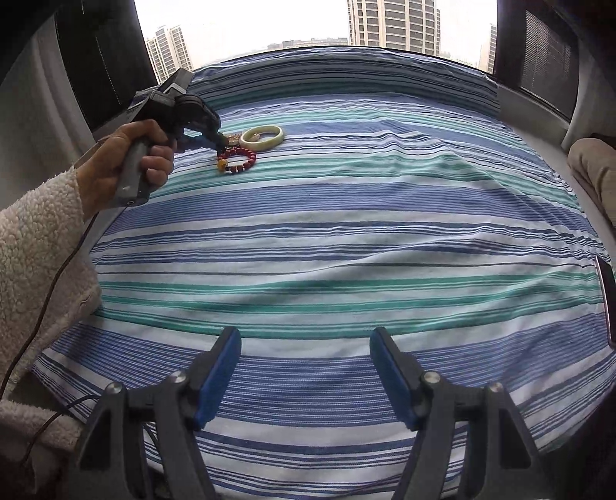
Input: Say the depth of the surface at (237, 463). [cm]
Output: Maybe 12.1 cm.
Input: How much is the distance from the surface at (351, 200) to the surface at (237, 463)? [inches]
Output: They're about 10.6 in apart.
